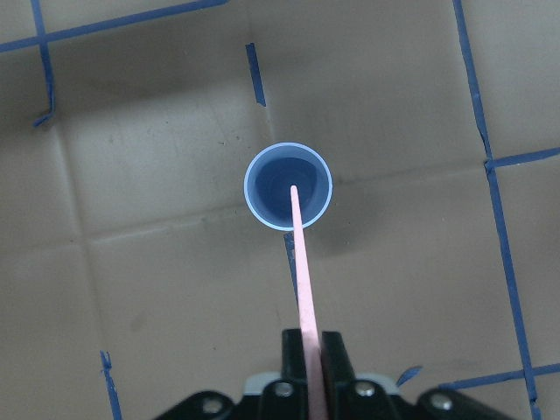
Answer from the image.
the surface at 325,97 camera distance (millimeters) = 465
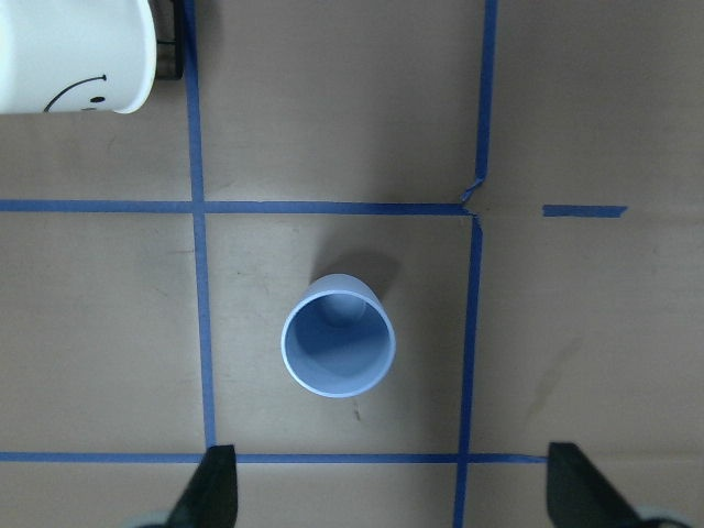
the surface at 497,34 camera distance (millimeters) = 411
